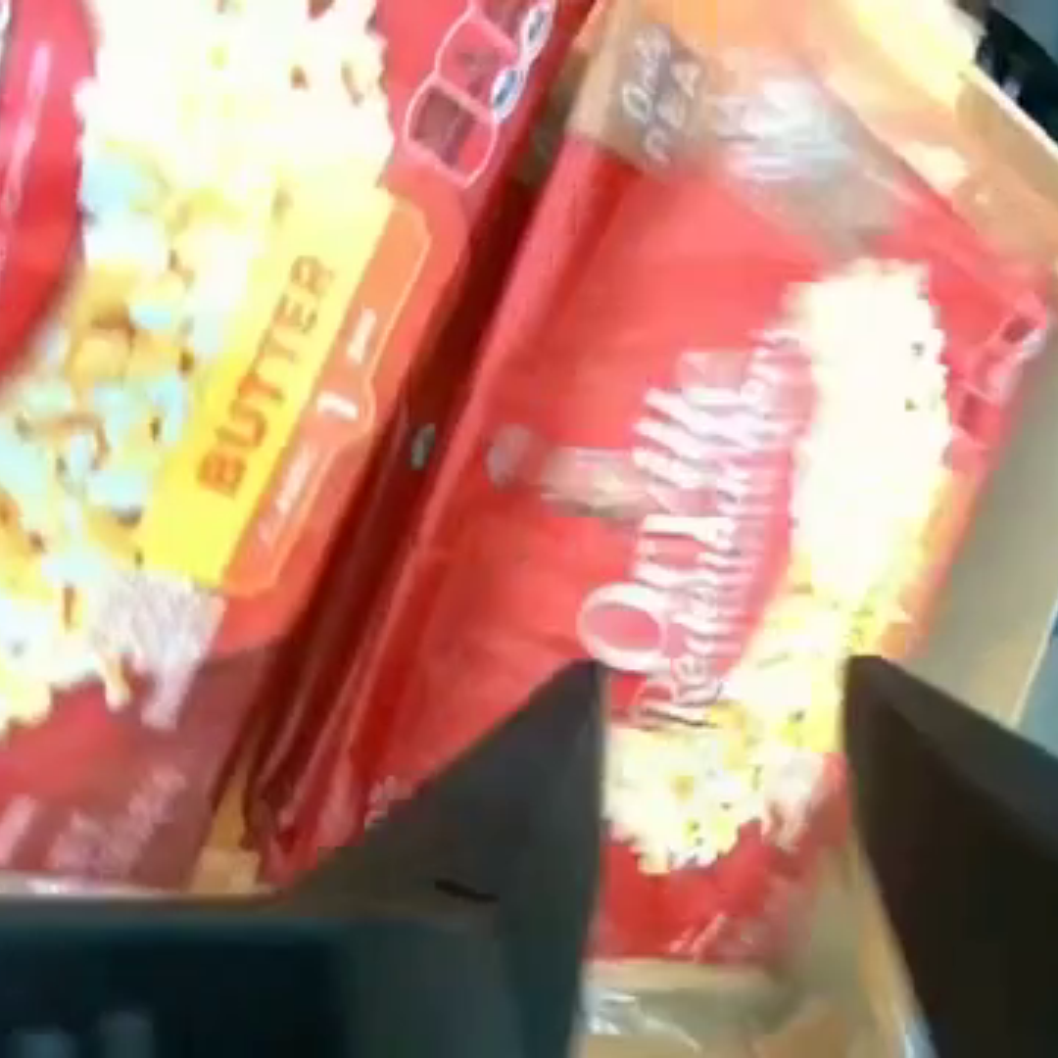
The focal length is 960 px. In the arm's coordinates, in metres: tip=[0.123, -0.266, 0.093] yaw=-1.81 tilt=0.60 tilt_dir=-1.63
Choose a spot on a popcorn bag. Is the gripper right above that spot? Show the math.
Popcorn bag: at (771, 324)
Going straight down, the gripper lands at: (511, 593)
Offset right in the picture ~ 0.046 m
Offset up in the picture ~ 0.041 m
Picture right, in the arm's axes = (cos(yaw), sin(yaw)) = (cos(-1.81), sin(-1.81)) = (-0.237, -0.972)
Picture up, in the arm's axes = (-sin(yaw), cos(yaw)) = (0.972, -0.237)
Move = offset right * picture right + offset up * picture up = 0.046 * (-0.237, -0.972) + 0.041 * (0.972, -0.237) = (0.029, -0.054) m
Goal = tip + move = (0.123, -0.266) + (0.029, -0.054) = (0.152, -0.320) m
Distance to move = sqrt(0.029**2 + (-0.054)**2) = 0.061 m
Lined up (within 0.02 m)? 0.061 >= 0.02, so no
